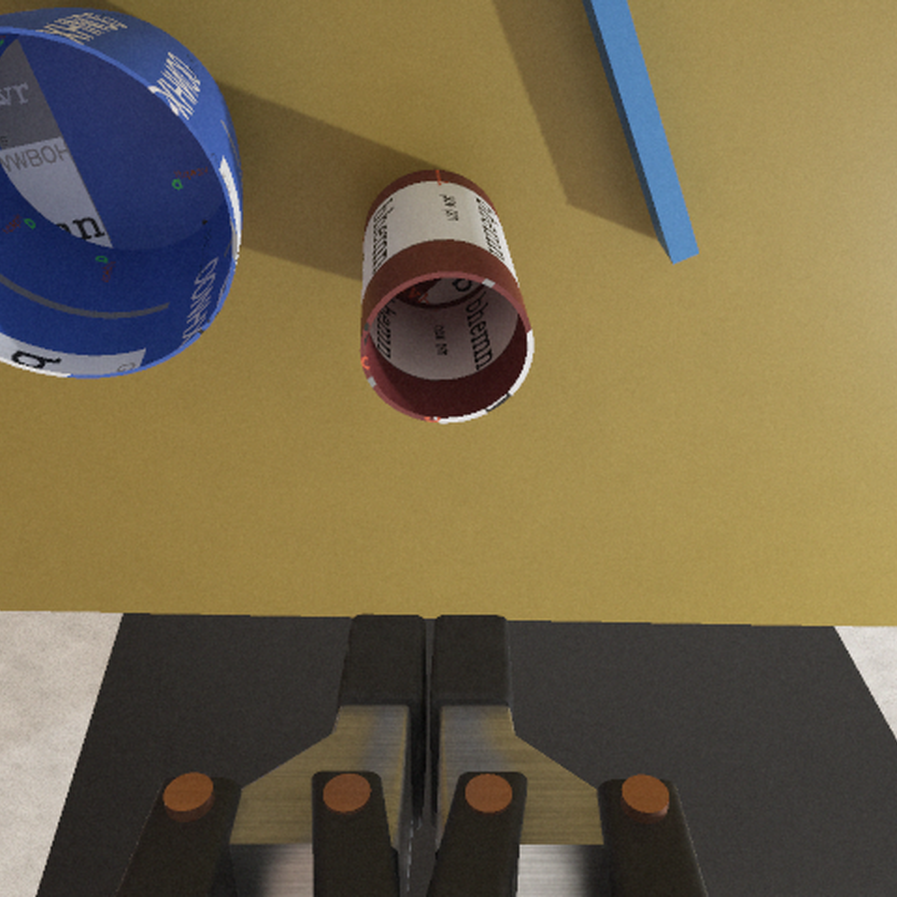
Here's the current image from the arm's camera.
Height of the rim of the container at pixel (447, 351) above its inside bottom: 2.7 inches
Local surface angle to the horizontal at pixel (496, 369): 90 deg
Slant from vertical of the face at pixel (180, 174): 90 deg
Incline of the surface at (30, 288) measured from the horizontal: 83 deg
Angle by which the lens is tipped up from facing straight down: 37 deg
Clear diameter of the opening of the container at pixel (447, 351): 1.7 inches
